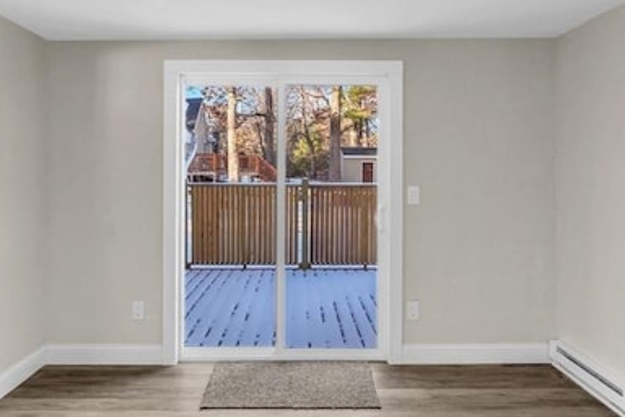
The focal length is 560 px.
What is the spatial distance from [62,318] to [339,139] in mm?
2350

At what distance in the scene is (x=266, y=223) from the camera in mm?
4164

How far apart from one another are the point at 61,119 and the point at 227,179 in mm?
1244

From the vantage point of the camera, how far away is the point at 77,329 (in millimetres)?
3989

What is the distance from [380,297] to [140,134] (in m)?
2.08

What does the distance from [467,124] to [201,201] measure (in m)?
2.03

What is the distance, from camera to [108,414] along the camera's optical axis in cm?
319

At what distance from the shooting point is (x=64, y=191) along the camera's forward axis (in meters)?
3.93

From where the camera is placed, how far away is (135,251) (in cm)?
396

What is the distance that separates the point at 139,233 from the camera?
13.0 ft

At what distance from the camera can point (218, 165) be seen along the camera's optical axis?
4.15m

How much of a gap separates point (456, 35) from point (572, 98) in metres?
0.88

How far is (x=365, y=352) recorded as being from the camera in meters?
4.13

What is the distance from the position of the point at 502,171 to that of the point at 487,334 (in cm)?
116

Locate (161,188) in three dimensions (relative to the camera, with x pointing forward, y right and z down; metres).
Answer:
(3.94, -1.07, -0.15)

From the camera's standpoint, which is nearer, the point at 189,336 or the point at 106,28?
the point at 106,28

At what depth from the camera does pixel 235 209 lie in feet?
13.7

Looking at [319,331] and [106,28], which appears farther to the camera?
[319,331]

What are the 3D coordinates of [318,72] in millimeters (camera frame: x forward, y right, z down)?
(3925, 39, -973)

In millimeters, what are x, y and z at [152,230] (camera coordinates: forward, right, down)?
(3955, -1135, 149)
